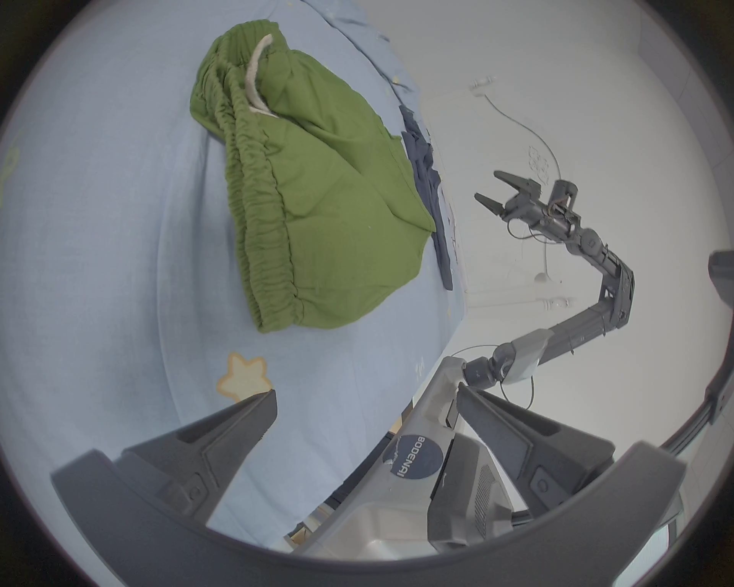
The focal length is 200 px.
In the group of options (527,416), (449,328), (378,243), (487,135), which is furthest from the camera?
(487,135)

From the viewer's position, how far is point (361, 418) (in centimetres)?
18.7

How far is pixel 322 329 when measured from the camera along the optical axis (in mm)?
165

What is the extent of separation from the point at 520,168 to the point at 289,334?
1232mm

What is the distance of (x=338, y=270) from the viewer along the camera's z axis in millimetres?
148

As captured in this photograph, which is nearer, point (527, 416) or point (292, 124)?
point (527, 416)

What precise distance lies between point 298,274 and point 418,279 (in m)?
0.306

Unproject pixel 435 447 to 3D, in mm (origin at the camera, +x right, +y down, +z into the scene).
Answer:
(92, 205, 215)

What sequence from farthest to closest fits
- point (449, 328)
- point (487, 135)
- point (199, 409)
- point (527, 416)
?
1. point (487, 135)
2. point (449, 328)
3. point (199, 409)
4. point (527, 416)

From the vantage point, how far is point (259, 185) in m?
0.097

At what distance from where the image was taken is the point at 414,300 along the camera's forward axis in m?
0.358

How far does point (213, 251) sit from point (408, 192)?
0.353 m

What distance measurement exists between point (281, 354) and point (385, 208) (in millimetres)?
173

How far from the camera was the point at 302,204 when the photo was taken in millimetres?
118

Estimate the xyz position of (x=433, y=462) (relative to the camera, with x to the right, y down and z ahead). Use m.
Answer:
(0.082, 0.207, 0.190)

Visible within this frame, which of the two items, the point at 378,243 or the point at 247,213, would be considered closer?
the point at 247,213

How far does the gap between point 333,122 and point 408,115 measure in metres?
0.669

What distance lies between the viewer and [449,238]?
2.913ft

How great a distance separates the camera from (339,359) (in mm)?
176

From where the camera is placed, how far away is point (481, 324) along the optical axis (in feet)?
3.046

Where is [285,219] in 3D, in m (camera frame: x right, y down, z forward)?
(-0.049, -0.044, 0.109)

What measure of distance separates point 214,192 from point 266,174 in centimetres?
3.9

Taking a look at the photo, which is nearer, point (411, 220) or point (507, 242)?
point (411, 220)
